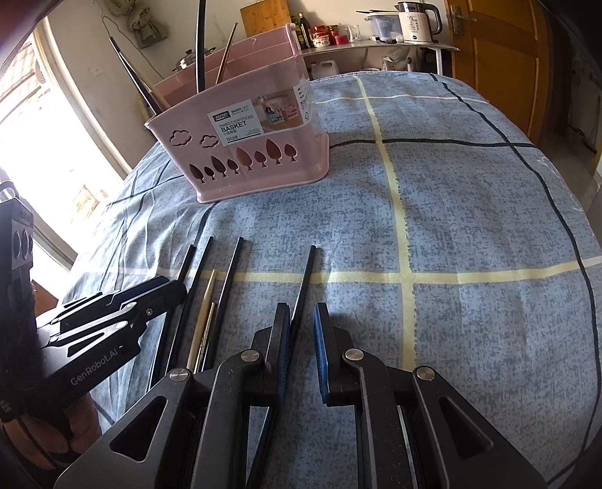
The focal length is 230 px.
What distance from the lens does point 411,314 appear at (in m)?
0.111

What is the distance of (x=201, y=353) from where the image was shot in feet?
0.433

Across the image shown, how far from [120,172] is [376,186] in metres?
1.576

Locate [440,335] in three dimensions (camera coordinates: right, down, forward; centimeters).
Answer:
(7.3, 4.3, 9.9)

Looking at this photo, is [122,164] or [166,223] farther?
[122,164]

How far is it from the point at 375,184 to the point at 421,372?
0.474 ft

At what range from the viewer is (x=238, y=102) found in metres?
0.142

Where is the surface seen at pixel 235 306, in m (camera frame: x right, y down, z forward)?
(-0.042, 0.036, 0.147)

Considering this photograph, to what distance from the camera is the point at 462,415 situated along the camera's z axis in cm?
4.3

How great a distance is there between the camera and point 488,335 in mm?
88

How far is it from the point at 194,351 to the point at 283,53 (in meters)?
0.236

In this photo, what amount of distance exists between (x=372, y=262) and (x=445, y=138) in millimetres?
173

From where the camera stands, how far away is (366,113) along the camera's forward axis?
0.825ft

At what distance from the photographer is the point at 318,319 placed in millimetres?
105

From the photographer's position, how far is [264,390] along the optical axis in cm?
6.6

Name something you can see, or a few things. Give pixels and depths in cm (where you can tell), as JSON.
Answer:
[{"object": "electric kettle", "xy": [414, 16]}, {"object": "wooden door", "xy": [500, 56]}, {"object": "pink chopstick basket", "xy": [260, 150], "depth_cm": 18.1}]

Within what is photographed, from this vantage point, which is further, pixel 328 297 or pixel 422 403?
pixel 328 297
